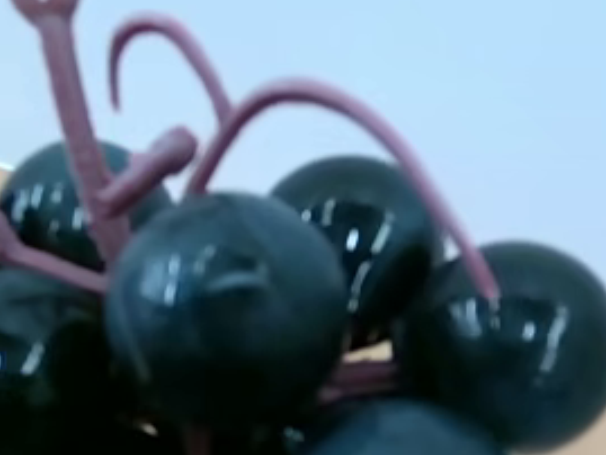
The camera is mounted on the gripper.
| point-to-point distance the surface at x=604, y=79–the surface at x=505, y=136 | 4.5 cm |
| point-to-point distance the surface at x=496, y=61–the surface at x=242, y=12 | 9.7 cm |
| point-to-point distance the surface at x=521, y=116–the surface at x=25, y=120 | 24.0 cm |
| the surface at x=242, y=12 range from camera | 33.7 cm |
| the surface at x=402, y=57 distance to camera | 32.5 cm |
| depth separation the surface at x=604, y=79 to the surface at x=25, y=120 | 13.2 cm |
